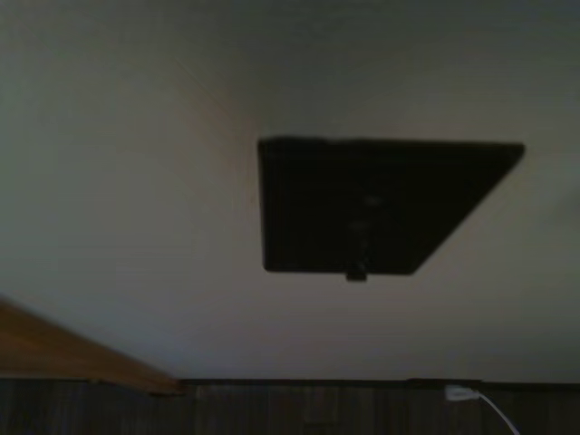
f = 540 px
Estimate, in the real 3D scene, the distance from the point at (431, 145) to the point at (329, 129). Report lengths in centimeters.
~2.8 centimeters
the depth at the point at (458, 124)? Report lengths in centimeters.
~13.8 centimeters
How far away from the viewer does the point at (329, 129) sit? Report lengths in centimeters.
~14.0 centimeters
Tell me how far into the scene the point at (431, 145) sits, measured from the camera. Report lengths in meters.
~0.143 meters
